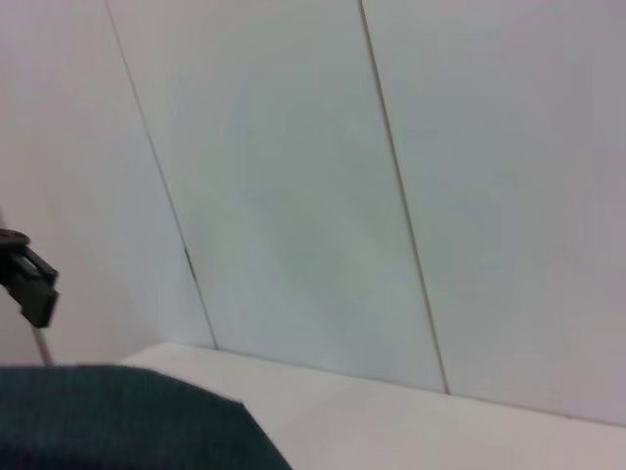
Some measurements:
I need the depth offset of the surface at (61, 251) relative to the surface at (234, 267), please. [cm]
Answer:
approximately 33.0 cm
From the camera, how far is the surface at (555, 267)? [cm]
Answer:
approximately 43.8 cm
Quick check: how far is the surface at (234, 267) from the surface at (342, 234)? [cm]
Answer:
approximately 19.5 cm
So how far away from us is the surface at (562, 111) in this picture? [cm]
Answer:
approximately 39.8 cm
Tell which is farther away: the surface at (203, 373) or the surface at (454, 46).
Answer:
the surface at (203, 373)
